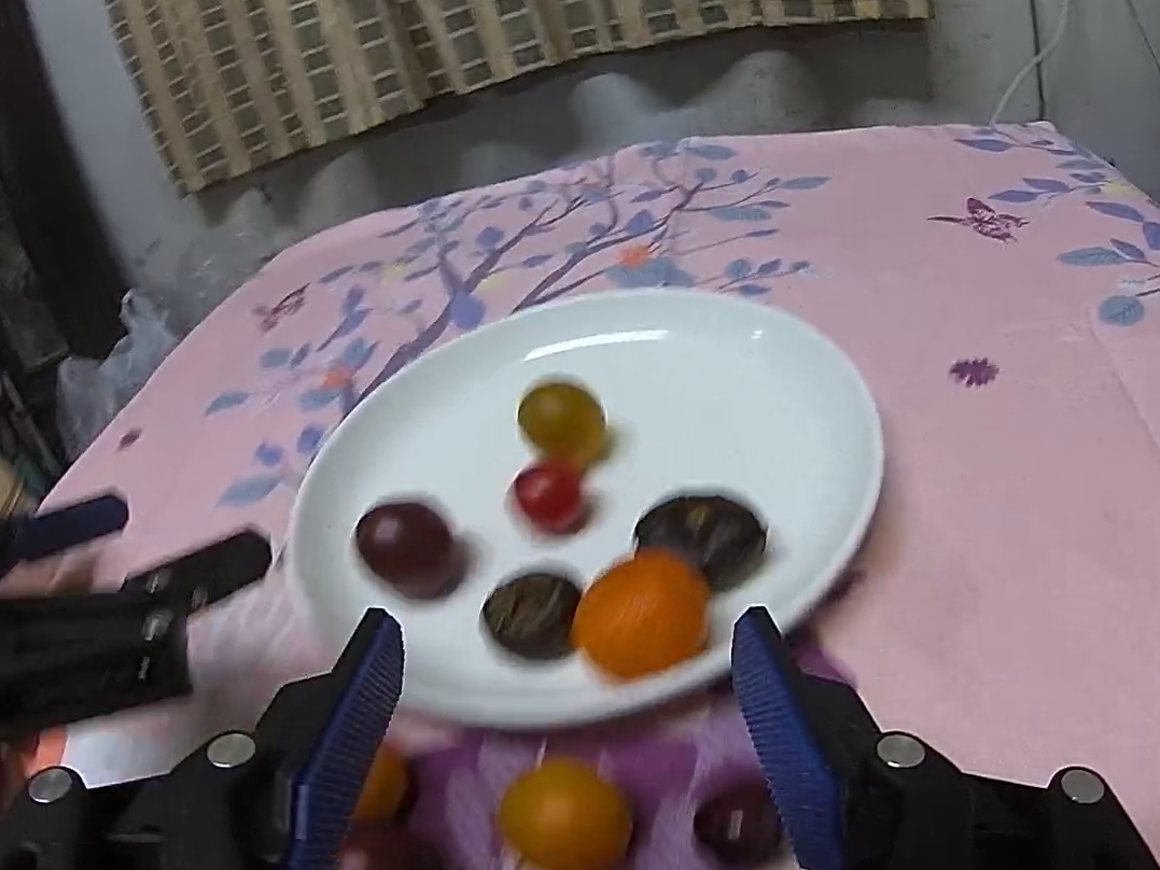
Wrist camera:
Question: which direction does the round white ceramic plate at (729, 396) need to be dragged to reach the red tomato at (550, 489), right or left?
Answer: left

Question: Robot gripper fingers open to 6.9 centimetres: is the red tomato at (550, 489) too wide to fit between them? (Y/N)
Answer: N

